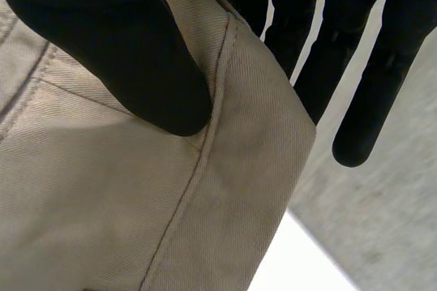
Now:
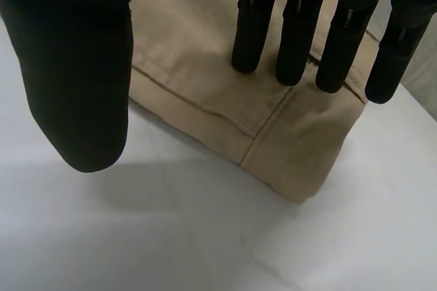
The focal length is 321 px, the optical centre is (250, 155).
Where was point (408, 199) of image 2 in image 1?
out of view
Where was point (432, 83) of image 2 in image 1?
[302, 203]
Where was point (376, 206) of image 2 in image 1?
out of view
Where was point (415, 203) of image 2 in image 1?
out of view
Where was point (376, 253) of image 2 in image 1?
out of view
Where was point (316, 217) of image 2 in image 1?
out of view
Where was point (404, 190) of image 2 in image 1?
out of view
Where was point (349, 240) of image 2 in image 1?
out of view
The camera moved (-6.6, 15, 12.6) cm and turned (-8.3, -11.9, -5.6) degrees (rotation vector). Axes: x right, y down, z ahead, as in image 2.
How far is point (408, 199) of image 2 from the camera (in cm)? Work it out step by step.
Match in image 1: out of view, so can't triangulate
Depth ≈ 25.8 cm
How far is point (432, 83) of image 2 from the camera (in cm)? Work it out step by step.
Match in image 1: (302, 203)
Lens distortion: small
Without the rotation = (302, 203) rotated by (8.3, 11.9, 5.6) degrees = (370, 166)
Parallax in y = 166 − 83 = 83 px
Pixels from centre = 166 − 155 = 11 px
Depth = (focal length × move down − pixels from centre × move ahead) ÷ parallax = (321 × 15 − 11 × 12.6) ÷ 83 = (4815 − 138.6) ÷ 83 = 4676.4 ÷ 83 = 56.3 cm
